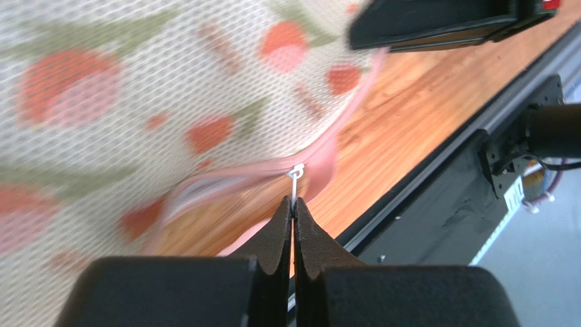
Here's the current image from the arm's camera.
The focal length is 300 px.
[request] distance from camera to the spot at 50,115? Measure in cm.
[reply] 12.8 cm
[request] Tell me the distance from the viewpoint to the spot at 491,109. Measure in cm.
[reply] 33.0 cm
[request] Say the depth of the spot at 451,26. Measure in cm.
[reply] 15.5 cm
